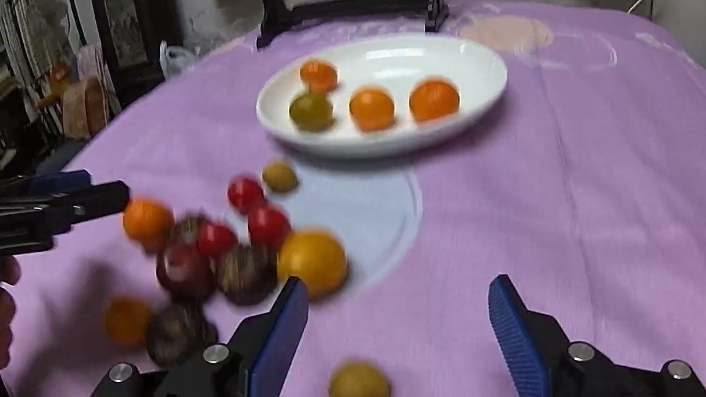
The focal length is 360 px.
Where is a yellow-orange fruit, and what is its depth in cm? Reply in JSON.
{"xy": [312, 263], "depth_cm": 17.9}
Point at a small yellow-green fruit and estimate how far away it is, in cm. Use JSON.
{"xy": [359, 388], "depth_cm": 13.2}
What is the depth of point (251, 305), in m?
0.19
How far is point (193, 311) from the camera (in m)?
0.17
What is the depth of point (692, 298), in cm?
14.7
